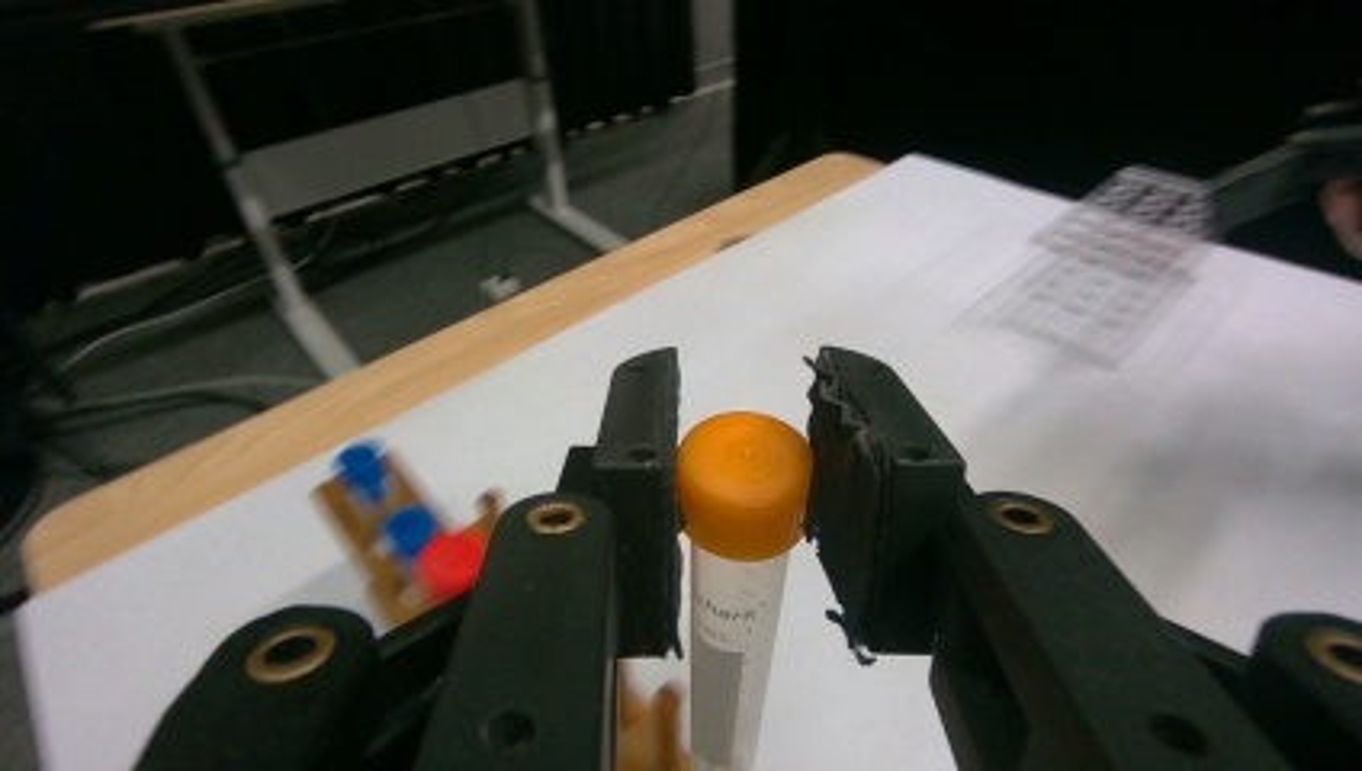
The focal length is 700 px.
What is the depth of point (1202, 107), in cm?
89.0
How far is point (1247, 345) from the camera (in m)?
0.48
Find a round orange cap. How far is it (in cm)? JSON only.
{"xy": [743, 457], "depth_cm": 9.6}
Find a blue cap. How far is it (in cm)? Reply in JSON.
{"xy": [412, 525], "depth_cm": 22.7}
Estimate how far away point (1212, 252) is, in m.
0.57
